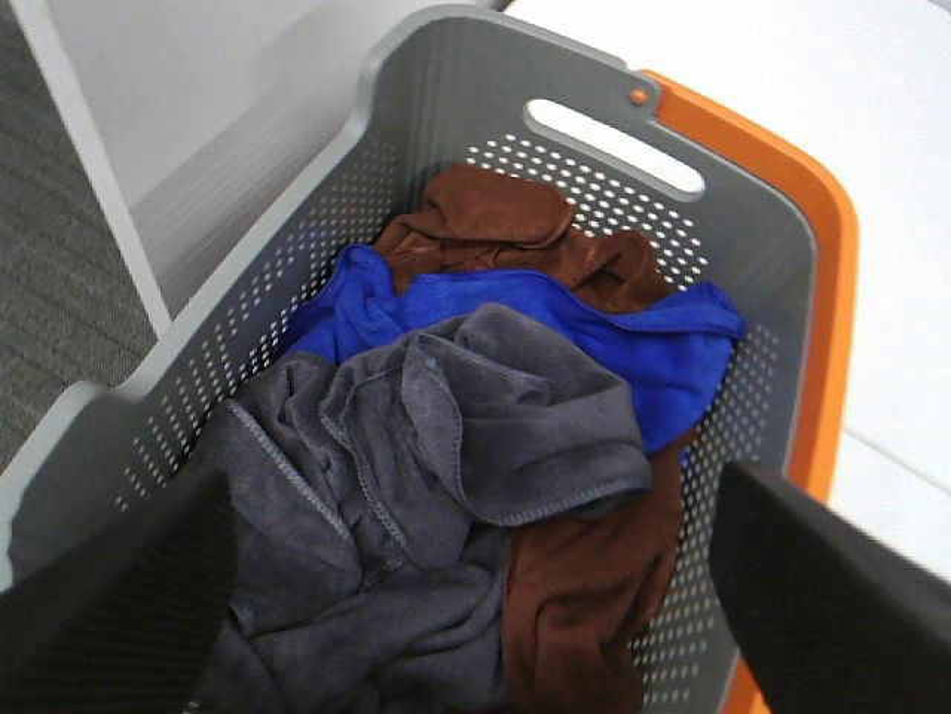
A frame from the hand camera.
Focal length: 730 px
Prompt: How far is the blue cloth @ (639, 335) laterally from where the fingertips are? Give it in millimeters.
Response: Roughly 106 mm right for the blue cloth @ (639, 335).

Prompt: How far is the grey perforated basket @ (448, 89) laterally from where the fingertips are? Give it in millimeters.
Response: Roughly 10 mm left for the grey perforated basket @ (448, 89).

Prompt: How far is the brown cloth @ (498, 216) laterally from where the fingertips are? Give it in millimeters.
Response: Roughly 22 mm right for the brown cloth @ (498, 216).

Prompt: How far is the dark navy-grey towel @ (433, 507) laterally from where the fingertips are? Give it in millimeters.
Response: Roughly 17 mm left for the dark navy-grey towel @ (433, 507).

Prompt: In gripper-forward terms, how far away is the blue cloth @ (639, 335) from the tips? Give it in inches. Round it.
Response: About 12 in, forward only.

